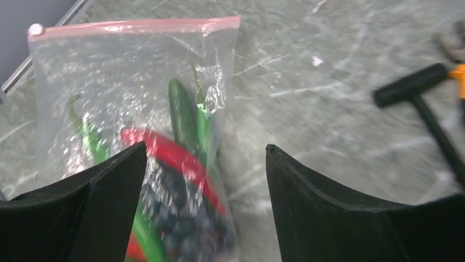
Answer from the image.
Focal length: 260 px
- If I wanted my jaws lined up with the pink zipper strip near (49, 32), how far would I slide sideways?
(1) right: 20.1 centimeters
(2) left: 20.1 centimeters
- 2
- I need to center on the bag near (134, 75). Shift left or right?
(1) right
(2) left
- 2
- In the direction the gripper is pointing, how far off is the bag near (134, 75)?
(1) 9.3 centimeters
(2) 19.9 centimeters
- 2
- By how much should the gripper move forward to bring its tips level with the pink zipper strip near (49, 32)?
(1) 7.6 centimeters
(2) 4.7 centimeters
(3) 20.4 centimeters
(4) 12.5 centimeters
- 3
